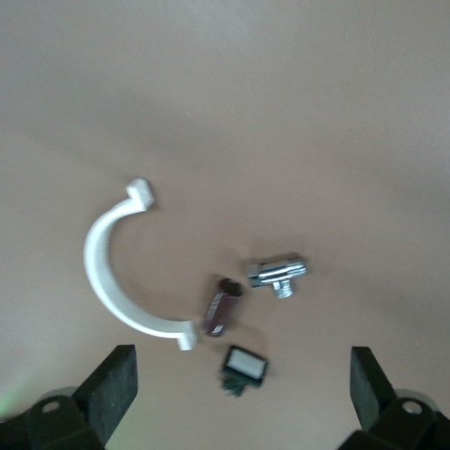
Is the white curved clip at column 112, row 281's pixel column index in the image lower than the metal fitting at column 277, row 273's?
yes
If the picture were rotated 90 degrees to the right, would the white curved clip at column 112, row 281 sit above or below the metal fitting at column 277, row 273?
above
